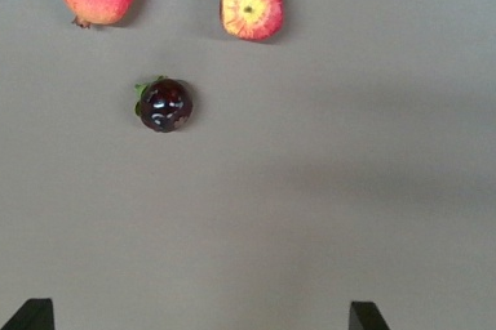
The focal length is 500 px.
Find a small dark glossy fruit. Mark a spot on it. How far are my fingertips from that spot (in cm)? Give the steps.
Where the fingertips would meet: pixel (201, 327), depth ≈ 16.4 cm
Small dark glossy fruit: pixel (164, 107), depth ≈ 54.6 cm
Ahead = object depth - fingertip depth = 54.6 - 16.4 = 38.2 cm
Right of the fingertips ≈ -6.4 cm
Down from the fingertips ≈ -9.6 cm
Total distance = √(ahead² + right² + down²) = √(38.2² + (-6.4)² + (-9.6)²) = 39.9 cm
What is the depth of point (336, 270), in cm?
64.1
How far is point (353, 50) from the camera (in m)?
0.57
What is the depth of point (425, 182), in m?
0.61
